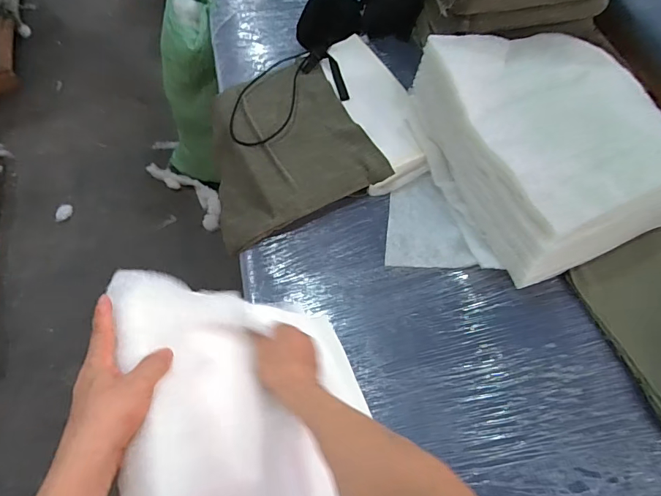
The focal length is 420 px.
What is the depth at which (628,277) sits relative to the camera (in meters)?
0.856

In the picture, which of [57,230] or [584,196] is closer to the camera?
[584,196]

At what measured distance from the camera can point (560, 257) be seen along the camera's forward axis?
2.520ft

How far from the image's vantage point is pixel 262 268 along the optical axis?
90.5cm

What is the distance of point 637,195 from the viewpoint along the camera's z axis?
73.6cm

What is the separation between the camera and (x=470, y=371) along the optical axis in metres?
0.756

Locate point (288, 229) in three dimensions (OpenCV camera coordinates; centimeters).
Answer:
(-9.2, -4.2, 93.6)

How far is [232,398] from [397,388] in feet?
1.166

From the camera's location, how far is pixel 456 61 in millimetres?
863

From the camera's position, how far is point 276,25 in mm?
1288

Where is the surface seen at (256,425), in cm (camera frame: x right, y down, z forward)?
(-9.0, 21.6, 51.2)

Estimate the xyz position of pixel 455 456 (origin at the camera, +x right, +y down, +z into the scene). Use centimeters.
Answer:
(21.0, 34.9, 68.2)

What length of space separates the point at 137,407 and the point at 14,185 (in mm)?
2009

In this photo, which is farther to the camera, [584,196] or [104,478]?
[584,196]

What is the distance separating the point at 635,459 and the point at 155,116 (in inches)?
87.44

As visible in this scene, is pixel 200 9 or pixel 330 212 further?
pixel 200 9

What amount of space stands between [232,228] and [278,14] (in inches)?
30.09

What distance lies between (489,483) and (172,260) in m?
1.420

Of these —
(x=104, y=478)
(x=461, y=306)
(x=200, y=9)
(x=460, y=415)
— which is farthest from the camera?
(x=200, y=9)

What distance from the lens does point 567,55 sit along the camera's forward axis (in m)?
0.909

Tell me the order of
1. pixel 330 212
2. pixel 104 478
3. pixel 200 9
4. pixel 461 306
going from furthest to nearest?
pixel 200 9 → pixel 330 212 → pixel 461 306 → pixel 104 478

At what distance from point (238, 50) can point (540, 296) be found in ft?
3.544

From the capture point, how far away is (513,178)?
2.533 feet
